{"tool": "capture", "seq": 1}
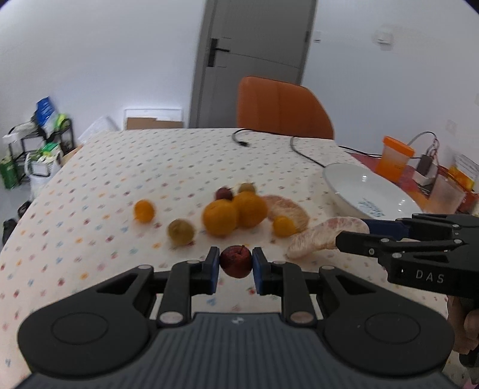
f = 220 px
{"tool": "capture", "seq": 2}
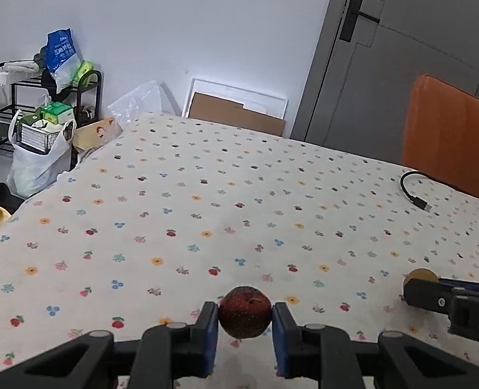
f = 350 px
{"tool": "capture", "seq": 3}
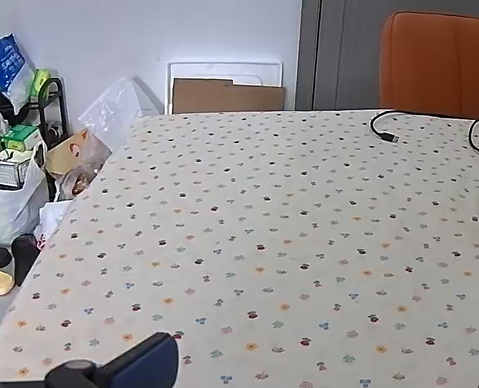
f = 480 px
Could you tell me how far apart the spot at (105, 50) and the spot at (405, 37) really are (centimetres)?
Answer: 143.1cm
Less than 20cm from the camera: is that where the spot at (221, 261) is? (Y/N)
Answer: N
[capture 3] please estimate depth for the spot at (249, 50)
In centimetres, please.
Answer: 188.1cm
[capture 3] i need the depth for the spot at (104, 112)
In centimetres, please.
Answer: 178.6cm
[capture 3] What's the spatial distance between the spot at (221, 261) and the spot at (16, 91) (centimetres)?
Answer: 169.6cm
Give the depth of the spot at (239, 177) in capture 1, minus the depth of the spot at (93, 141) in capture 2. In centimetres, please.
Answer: -122.7cm
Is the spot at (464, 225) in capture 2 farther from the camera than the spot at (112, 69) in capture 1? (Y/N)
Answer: N
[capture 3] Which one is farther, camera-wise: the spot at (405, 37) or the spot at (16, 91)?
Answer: the spot at (16, 91)
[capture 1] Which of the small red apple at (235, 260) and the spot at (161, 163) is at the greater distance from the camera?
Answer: the spot at (161, 163)
